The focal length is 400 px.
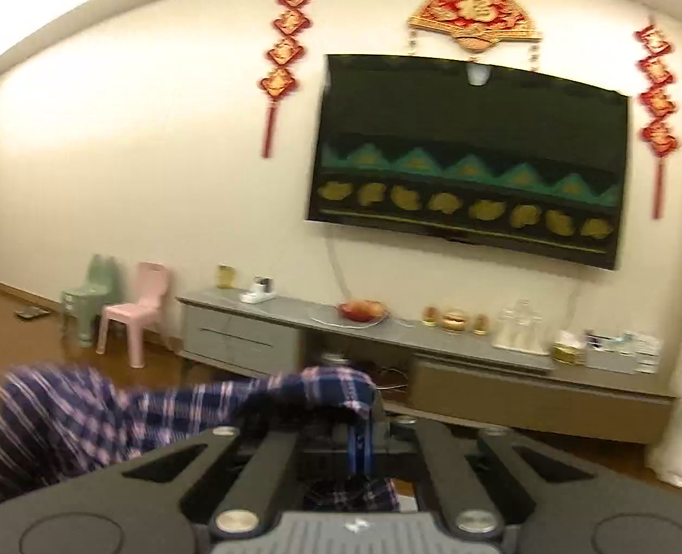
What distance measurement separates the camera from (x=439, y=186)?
1.67m

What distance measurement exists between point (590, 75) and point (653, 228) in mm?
799

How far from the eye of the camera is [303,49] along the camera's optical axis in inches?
73.97

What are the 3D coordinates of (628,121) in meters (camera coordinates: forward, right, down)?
(1.392, 1.284, -0.739)

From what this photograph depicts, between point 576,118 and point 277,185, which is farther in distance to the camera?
point 277,185

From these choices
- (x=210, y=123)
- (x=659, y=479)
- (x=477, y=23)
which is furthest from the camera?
(x=210, y=123)

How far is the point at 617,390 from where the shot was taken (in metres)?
1.32

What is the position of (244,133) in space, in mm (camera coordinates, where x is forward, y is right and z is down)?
(2012, -514, -767)

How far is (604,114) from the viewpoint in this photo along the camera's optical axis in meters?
1.42

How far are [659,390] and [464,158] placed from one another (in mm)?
1350

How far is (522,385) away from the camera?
4.637 ft

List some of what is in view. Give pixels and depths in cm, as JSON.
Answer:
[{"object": "green chair", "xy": [90, 299], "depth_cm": 215.2}, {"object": "pink chair", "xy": [139, 310], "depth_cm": 209.0}, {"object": "long grey TV cabinet", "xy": [464, 369], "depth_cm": 147.9}, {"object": "wall-mounted TV", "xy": [470, 158], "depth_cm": 161.8}]

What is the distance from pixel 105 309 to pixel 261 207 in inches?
42.18

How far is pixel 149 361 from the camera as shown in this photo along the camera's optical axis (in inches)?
82.27

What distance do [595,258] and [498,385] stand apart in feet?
2.39

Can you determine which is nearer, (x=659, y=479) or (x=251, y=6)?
(x=659, y=479)

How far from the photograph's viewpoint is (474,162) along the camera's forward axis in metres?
1.61

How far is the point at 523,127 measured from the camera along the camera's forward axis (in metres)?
1.54
